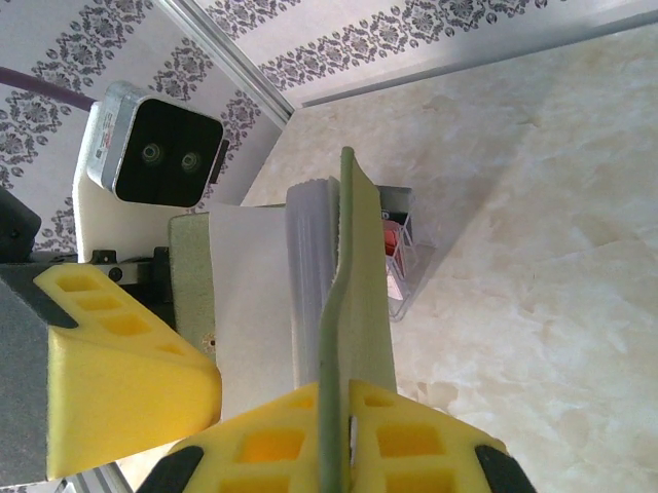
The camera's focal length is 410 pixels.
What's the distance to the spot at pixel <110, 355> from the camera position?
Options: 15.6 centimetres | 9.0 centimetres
9.0 centimetres
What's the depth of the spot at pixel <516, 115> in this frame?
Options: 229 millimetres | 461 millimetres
461 millimetres
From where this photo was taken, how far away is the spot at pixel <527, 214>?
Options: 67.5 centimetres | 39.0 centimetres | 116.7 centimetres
39.0 centimetres
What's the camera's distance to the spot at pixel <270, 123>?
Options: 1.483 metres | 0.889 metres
0.889 metres
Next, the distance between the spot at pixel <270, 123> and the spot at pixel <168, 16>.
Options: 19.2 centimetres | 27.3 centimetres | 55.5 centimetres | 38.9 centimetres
27.3 centimetres
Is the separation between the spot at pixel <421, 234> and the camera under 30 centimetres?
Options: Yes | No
No
